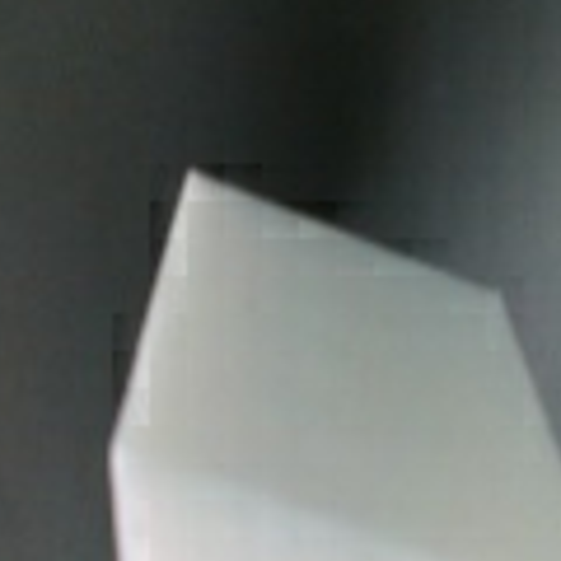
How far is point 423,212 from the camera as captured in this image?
0.126 metres

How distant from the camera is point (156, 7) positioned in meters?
0.121

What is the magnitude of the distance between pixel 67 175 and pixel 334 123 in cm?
4.6

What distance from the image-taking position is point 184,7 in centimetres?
12.1

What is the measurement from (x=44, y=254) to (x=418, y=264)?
0.213 feet

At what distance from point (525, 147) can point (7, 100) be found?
3.41 inches

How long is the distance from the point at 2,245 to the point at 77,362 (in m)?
0.017

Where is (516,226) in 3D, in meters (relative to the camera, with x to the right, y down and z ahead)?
(0.040, -0.005, 0.125)

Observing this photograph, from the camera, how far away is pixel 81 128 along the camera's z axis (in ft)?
0.414

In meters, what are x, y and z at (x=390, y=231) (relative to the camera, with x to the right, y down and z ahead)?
(0.019, -0.005, 0.127)

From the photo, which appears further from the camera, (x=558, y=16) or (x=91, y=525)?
(x=91, y=525)

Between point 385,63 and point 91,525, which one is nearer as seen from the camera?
point 385,63

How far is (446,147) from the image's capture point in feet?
0.404

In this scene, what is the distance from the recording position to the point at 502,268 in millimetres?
127

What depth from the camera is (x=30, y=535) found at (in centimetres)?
14.3

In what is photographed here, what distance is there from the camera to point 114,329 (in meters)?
0.133
